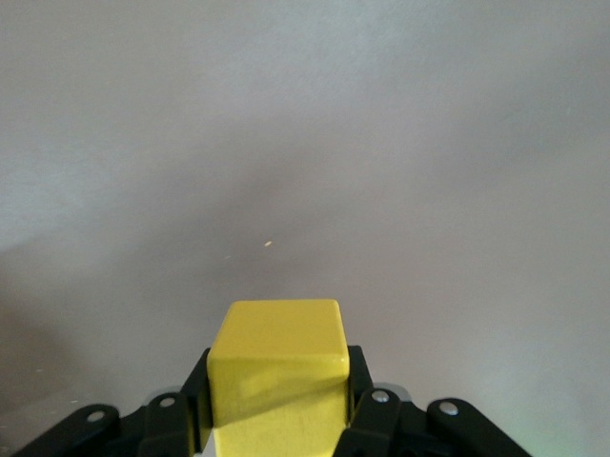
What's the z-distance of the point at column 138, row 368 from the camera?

Depth: 16.7 inches.

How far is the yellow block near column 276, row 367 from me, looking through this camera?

It's roughly 5.1 inches from the lens.

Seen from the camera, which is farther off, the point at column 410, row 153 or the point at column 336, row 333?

The point at column 410, row 153 is further away.

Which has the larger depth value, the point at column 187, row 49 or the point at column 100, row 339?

The farther one is the point at column 100, row 339.

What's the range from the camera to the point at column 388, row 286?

The camera is 15.7 inches from the point at column 388, row 286.

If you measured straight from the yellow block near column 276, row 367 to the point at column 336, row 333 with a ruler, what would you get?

Around 1.1 inches, point to point.

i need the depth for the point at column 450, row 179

Depth: 14.1 inches.

